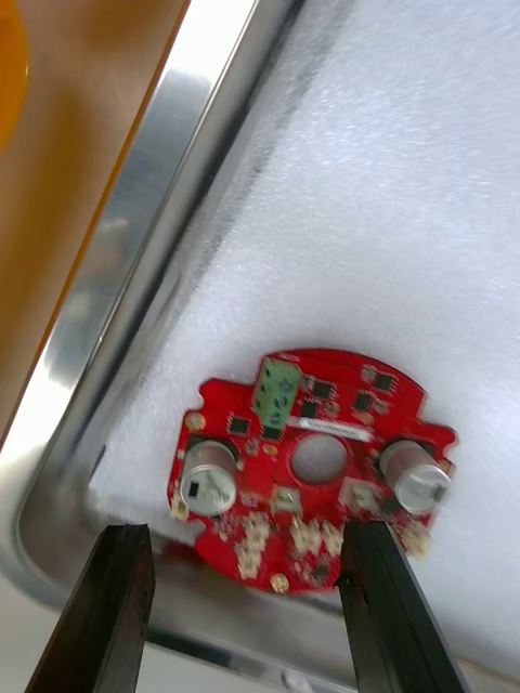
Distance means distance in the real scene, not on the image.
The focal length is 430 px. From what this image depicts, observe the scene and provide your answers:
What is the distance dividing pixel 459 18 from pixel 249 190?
2.48 inches

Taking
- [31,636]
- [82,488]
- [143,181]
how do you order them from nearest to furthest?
1. [143,181]
2. [82,488]
3. [31,636]

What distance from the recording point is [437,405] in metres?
0.139

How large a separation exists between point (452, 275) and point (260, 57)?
77mm

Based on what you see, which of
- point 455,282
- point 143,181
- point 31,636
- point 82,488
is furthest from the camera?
point 31,636

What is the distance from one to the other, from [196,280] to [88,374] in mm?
39

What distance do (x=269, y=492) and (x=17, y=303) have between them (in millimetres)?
99

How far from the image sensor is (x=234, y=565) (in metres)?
0.145

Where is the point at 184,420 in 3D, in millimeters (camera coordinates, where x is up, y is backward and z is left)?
(-26, -133, 20)

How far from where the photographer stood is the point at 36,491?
0.400 ft

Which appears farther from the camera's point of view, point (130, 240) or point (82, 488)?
point (82, 488)

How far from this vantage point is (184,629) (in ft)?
0.469

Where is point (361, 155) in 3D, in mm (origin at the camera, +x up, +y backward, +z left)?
(47, -110, -29)

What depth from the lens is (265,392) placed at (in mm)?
124

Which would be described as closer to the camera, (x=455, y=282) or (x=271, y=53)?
(x=271, y=53)

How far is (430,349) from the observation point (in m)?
0.131

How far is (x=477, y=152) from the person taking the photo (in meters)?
0.111

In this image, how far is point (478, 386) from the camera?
0.136 metres

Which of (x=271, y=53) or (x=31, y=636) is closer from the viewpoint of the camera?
(x=271, y=53)

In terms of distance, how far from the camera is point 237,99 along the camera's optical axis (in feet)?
0.300

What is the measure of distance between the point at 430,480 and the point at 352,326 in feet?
0.166

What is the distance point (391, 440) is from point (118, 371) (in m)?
0.088

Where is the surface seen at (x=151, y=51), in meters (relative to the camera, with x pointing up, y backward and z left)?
(0.071, -0.105, 0.025)
